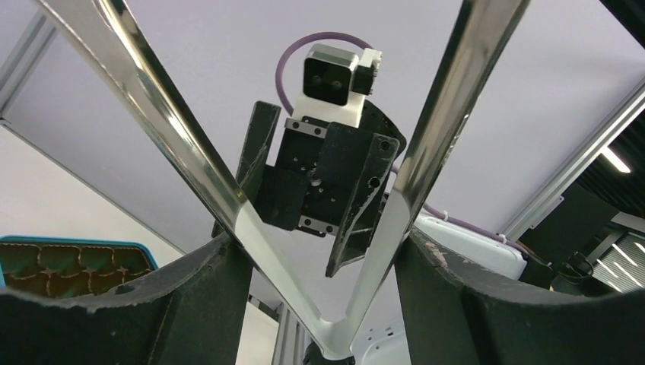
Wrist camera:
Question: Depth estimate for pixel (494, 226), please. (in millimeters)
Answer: Looks like 766 millimeters.

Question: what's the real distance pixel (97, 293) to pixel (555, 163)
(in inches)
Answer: Around 34.9 inches.

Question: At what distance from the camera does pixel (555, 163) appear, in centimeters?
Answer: It's 73.8 centimeters away.

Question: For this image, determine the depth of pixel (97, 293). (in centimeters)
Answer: The depth is 39.7 centimeters.

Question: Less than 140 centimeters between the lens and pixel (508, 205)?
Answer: yes

